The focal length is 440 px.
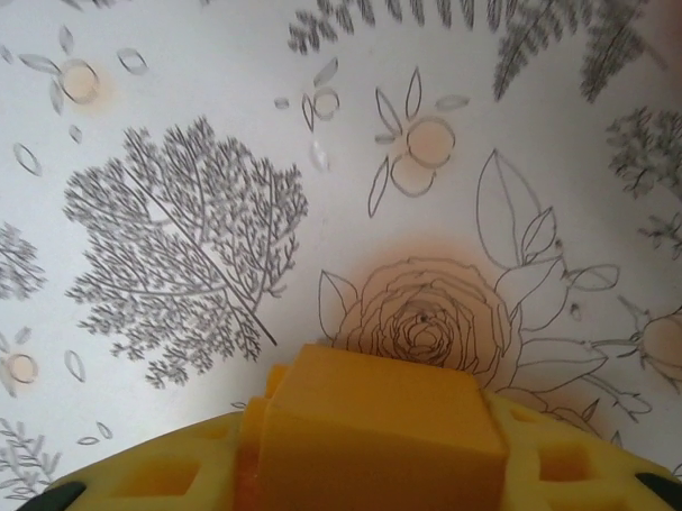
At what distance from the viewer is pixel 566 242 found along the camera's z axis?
0.312 ft

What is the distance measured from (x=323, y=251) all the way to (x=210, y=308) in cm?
3.0

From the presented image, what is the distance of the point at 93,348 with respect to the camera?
0.357 ft

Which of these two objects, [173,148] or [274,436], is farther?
[173,148]

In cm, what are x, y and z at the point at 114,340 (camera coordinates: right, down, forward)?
(-5.6, 2.1, 10.8)

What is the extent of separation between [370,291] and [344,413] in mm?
34

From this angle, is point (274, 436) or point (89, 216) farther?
point (89, 216)

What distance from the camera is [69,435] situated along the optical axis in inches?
4.41

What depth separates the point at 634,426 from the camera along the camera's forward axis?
0.321 feet

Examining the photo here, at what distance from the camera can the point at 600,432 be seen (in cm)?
9.9

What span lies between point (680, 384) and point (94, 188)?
14.2cm

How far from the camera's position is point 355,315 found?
0.332 ft

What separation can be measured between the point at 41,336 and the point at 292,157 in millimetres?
77

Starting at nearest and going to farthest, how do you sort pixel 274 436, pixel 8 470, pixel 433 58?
pixel 274 436, pixel 433 58, pixel 8 470

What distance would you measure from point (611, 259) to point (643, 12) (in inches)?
2.03

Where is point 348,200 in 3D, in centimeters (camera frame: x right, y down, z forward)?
(0.2, -1.2, 9.9)

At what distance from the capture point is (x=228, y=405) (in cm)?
10.7

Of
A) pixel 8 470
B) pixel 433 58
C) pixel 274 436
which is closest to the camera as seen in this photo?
pixel 274 436

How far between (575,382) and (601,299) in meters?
0.02

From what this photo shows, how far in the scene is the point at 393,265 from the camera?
9.9cm

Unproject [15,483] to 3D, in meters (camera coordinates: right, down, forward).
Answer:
(-0.085, 0.060, 0.115)

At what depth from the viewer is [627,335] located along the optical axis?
0.10 metres
